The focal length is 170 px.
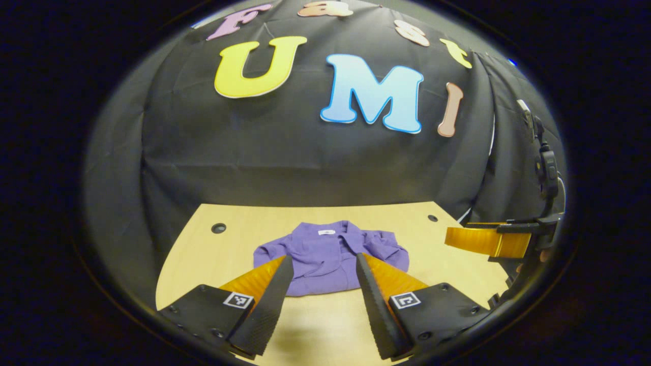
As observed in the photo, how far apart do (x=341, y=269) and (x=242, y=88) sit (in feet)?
2.103

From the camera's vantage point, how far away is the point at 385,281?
0.096 metres

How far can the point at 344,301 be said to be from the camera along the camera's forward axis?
273 mm

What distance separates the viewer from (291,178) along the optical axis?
1.812 feet

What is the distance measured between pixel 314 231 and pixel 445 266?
453 mm

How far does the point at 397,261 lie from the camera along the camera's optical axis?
0.347 metres

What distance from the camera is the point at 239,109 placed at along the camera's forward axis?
0.415 m

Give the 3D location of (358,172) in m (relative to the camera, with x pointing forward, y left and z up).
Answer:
(0.550, -0.115, 0.056)

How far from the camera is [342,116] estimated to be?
1.467 ft

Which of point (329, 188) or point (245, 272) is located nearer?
point (245, 272)

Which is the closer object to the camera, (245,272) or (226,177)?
(245,272)

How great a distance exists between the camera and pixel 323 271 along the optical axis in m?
0.325

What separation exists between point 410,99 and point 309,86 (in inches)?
13.06

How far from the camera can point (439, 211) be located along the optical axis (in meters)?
0.629

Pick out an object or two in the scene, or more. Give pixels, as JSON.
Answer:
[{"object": "purple collared cloth garment", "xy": [326, 254]}, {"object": "light wooden table", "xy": [457, 264]}]

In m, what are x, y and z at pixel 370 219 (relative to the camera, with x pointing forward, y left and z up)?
(0.568, -0.165, -0.137)

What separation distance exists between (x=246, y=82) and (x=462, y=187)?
1.051 metres

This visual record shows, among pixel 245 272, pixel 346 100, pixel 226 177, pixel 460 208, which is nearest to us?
pixel 245 272
